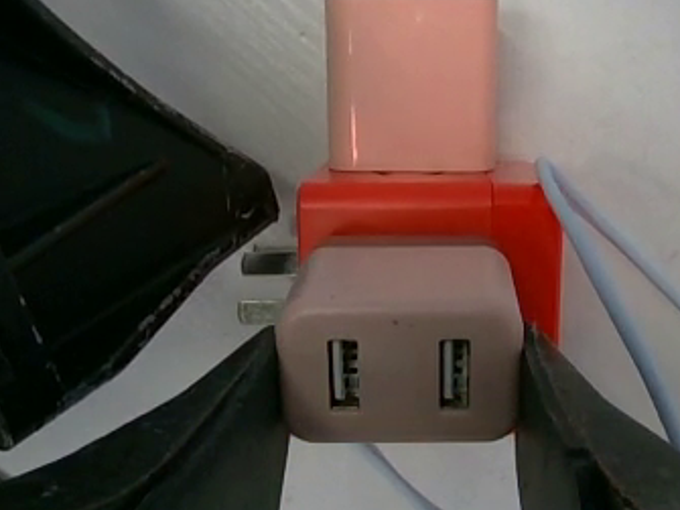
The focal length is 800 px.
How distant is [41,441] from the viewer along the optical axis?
26.1 cm

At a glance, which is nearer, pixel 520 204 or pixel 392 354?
pixel 392 354

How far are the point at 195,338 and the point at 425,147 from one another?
101 mm

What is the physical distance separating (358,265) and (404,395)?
0.092 feet

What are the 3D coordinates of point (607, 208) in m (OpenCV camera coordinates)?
(0.077, -0.013, 0.223)

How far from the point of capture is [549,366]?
117 mm

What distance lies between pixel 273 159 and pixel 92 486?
15.9cm

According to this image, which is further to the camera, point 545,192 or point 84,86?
point 545,192

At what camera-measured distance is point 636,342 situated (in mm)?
231

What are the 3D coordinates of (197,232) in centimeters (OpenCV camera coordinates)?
(-2.9, -0.5, 16.8)

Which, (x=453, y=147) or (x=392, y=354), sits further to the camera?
(x=453, y=147)

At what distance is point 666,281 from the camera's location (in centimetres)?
22.5

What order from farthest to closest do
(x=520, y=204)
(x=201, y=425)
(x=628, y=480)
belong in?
(x=520, y=204) > (x=201, y=425) > (x=628, y=480)

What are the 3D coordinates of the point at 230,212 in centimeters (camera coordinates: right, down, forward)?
(-2.3, -0.9, 17.7)

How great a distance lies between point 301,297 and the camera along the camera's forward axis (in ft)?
0.448

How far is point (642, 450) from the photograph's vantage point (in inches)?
3.35

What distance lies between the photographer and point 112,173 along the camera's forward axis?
0.150 metres

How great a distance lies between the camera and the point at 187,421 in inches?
3.93

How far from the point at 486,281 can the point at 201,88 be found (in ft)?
0.399

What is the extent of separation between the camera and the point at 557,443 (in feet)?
0.298

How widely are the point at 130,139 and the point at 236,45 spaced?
0.081m

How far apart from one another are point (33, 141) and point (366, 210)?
0.067m

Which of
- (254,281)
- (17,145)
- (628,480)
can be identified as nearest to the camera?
(628,480)
